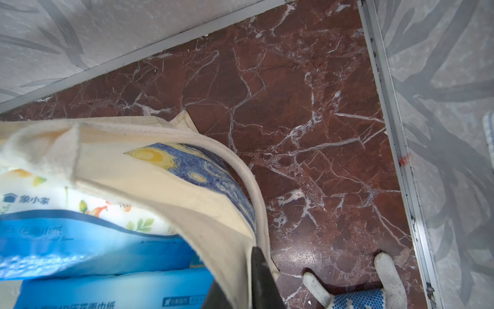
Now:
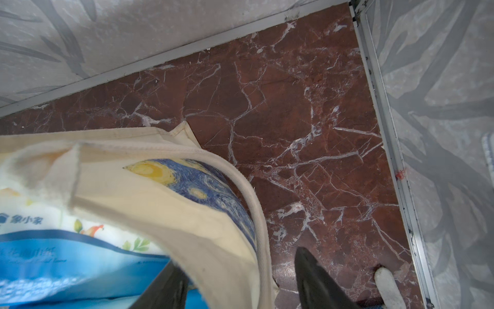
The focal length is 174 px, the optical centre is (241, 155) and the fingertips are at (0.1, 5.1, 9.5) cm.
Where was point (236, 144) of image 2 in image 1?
[236, 132]
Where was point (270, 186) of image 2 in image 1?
[270, 174]
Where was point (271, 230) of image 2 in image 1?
[272, 216]
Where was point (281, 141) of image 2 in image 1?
[281, 129]
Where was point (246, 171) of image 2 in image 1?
[247, 160]
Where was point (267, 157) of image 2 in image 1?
[267, 145]
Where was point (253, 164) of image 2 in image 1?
[253, 152]
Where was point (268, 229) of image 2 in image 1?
[268, 215]
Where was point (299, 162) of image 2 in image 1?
[299, 149]
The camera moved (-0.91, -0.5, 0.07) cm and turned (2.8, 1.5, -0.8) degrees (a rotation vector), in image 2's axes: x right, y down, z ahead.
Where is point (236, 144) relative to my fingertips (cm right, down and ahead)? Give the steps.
In image 1: (236, 132)
Lens distortion: small
Without the rotation = (236, 132) rotated by (-2.8, -1.5, 0.8) degrees = (232, 140)
Parallax in x = 232 - 236 = -4 px, too small to triangulate
Depth ≈ 34.6 cm
Right of the camera = (x - centre x) × depth / focal length = (236 - 241) × 34.6 / 174 = -1.0 cm
Down from the camera = (y - centre y) × depth / focal length = (144 - 155) × 34.6 / 174 = -2.2 cm
Offset = (right, down, depth) - fingertips = (-1.0, -2.2, 34.6) - (0.1, 5.1, 9.5) = (-1.1, -7.3, 25.1) cm
Between the fingers? no
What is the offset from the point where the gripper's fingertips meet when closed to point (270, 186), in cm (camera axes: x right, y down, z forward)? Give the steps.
In image 1: (270, 174)
Lens distortion: small
Without the rotation = (270, 174) rotated by (-2.8, -1.5, 0.8) degrees = (265, 183)
Parallax in x = 265 - 270 = -5 px, too small to triangulate
Depth ≈ 33.8 cm
Right of the camera ≈ 5.5 cm
Down from the camera ≈ 5.6 cm
Offset = (right, down, depth) - fingertips = (5.5, 5.6, 33.8) - (0.1, 5.1, 9.5) = (5.4, 0.5, 24.3) cm
Between the fingers? no
